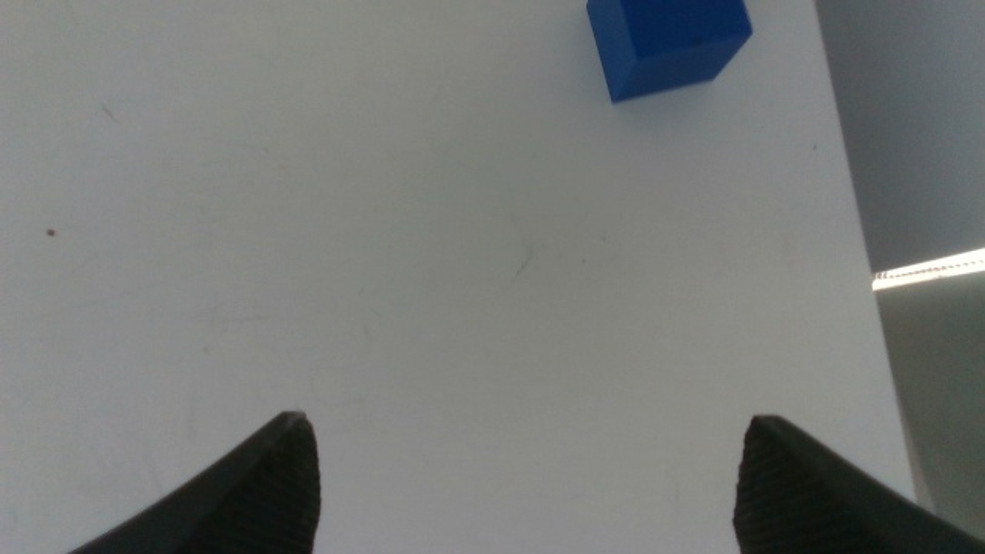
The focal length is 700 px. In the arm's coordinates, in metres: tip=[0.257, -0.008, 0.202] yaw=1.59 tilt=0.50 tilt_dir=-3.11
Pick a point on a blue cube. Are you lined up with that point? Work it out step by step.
Blue cube: pixel (667, 37)
Where the gripper would land: (510, 408)
Gap right in the image ≈ 0.061 m
Gap up in the image ≈ 0.149 m
Image right, in the arm's axes = (cos(yaw), sin(yaw)) = (cos(1.59), sin(1.59)) = (-0.019, 1.000)
Image up, in the arm's axes = (-sin(yaw), cos(yaw)) = (-1.000, -0.019)
Move = gap right × image right + gap up × image up = 0.061 × (-0.019, 1.000) + 0.149 × (-1.000, -0.019) = (-0.150, 0.058) m
Target = tip + move = (0.257, -0.008) + (-0.150, 0.058) = (0.107, 0.050) m
Length of the move = √((-0.150)² + 0.058²) = 0.161 m
Lined up (within 0.02 m)? 0.161 ≥ 0.02, so no
